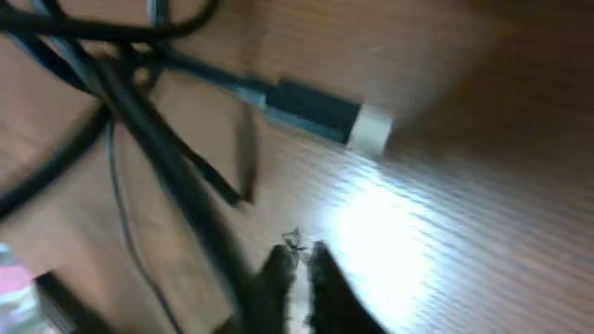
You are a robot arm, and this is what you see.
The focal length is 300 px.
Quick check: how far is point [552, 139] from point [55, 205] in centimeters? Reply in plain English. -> I'd say 42 cm.
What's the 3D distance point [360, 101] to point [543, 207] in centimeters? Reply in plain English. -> Best guess: 7 cm.
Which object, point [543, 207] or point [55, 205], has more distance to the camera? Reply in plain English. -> Point [55, 205].
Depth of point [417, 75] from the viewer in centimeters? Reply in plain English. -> Close to 11 cm.
